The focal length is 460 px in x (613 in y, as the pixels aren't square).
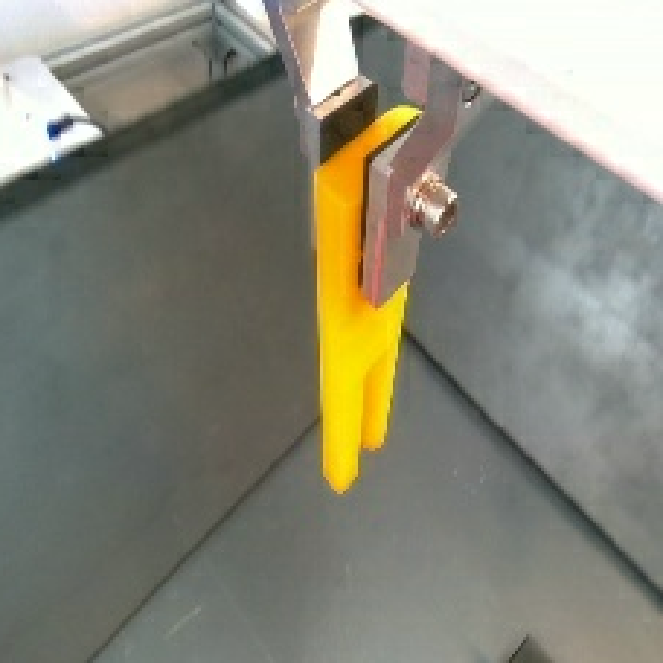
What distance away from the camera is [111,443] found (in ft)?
0.99

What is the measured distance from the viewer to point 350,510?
379mm

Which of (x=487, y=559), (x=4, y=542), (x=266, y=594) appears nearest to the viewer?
(x=4, y=542)

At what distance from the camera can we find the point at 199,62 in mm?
846

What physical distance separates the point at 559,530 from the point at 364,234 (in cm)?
35.2

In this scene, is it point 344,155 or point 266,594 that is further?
point 266,594

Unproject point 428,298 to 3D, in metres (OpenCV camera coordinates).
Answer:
(0.099, -0.025, 0.462)

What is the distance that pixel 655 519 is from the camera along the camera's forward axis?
37.1 cm

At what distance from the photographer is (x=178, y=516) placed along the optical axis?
333mm

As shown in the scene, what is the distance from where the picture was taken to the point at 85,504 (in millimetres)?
295

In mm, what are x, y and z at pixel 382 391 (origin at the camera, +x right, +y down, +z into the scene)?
(24, 21, 214)

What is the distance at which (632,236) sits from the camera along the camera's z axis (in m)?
0.39

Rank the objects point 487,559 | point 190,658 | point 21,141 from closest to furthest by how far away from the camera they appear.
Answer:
point 190,658
point 487,559
point 21,141

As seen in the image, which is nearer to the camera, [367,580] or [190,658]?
[190,658]

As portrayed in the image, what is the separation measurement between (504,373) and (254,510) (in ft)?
0.81

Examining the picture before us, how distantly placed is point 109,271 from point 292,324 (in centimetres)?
14.6

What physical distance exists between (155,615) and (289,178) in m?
0.27

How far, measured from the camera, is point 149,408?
1.041 feet

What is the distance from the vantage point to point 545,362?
414mm

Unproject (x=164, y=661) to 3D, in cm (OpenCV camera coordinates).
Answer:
(-11.6, 17.2, 31.0)

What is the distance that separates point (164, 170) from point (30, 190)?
0.08 metres

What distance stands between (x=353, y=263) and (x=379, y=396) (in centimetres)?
8.3
